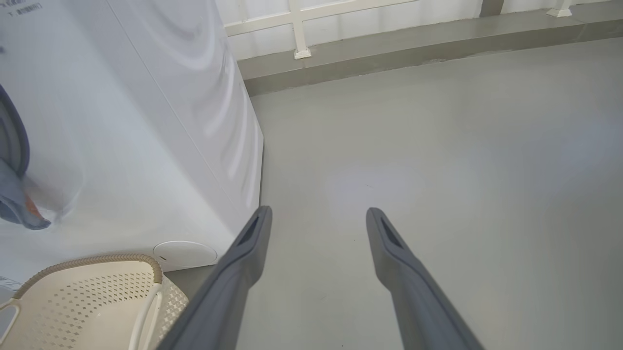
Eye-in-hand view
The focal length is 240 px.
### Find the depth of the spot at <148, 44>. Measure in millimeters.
Around 225 millimeters.

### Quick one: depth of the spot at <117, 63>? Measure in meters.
Around 0.185 meters.

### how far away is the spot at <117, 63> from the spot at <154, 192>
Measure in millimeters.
Around 146 millimeters.

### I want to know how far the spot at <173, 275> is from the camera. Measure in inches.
Around 17.0 inches.

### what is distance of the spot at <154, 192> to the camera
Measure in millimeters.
Around 277 millimeters.

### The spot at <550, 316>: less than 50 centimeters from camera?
Yes.

